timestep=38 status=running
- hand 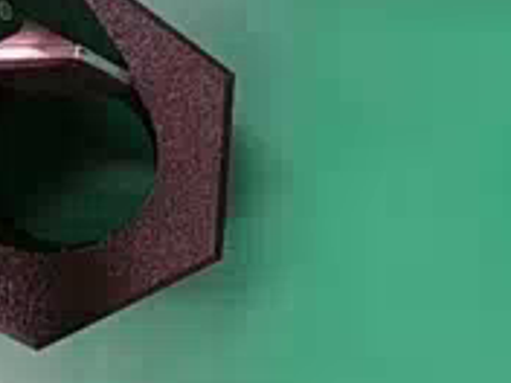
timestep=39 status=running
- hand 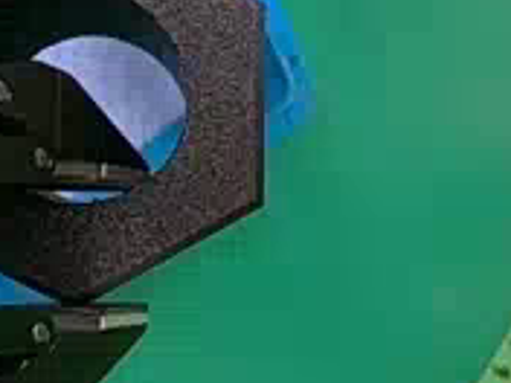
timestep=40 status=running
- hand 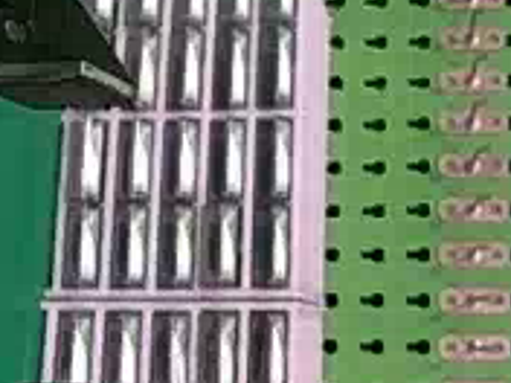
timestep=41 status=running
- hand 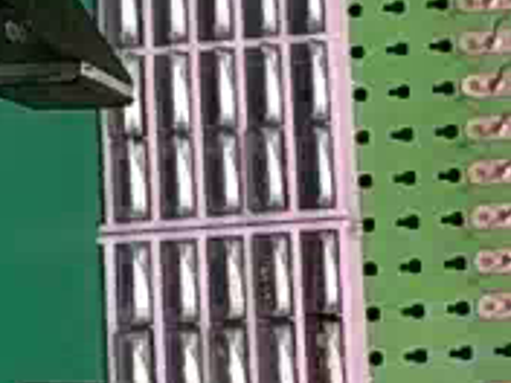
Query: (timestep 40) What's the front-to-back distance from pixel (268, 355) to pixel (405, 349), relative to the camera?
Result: 0.118 m.
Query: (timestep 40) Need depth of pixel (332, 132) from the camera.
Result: 0.731 m.
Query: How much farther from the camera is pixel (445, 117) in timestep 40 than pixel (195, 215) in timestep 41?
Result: 0.101 m.
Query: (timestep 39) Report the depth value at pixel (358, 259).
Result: 0.606 m.
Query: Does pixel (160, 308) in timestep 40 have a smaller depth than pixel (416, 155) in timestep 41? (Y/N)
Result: Y.
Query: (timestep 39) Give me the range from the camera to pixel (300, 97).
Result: 0.421 m.
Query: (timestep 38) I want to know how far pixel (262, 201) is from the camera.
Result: 0.315 m.
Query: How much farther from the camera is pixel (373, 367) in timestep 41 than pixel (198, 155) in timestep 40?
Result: 0.090 m.
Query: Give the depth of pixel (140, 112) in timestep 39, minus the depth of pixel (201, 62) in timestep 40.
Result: -0.155 m.
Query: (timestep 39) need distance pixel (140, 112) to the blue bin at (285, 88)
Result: 0.098 m.
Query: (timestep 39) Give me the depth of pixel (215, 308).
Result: 0.504 m.
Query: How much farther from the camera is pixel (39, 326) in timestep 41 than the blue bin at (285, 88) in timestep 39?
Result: 0.094 m.
